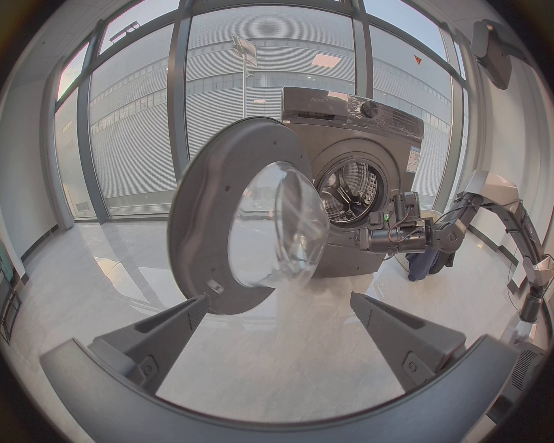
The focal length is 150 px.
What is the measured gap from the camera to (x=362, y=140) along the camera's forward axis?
0.444 meters

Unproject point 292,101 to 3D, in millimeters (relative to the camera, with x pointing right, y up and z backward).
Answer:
(49, 371, -386)

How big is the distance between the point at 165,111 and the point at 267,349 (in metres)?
1.714

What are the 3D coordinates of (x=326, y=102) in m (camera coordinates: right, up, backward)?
(0.156, 0.374, -0.383)

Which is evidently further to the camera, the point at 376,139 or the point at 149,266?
the point at 149,266

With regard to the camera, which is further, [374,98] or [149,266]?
[374,98]

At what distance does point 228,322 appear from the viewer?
0.551 metres

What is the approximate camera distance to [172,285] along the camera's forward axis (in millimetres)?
687

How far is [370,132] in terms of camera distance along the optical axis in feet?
1.386

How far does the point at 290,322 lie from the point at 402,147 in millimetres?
845

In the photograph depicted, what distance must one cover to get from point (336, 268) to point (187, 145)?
144.4 centimetres

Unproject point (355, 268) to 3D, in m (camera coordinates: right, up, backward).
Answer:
(0.426, -0.254, -0.734)

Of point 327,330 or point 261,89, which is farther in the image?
point 261,89

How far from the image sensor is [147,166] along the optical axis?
110.1cm

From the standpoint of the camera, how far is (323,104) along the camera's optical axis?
0.386 meters

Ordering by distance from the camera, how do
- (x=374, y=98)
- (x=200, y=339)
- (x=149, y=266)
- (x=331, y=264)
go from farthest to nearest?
(x=374, y=98) > (x=149, y=266) > (x=331, y=264) > (x=200, y=339)

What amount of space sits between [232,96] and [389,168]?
118.3cm

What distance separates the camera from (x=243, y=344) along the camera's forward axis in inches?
18.58

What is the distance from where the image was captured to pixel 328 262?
703 mm

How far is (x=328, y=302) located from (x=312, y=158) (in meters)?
0.635

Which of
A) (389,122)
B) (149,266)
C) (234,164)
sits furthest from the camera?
(149,266)

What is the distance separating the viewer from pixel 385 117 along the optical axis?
0.388 metres

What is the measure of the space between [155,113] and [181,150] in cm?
45.8
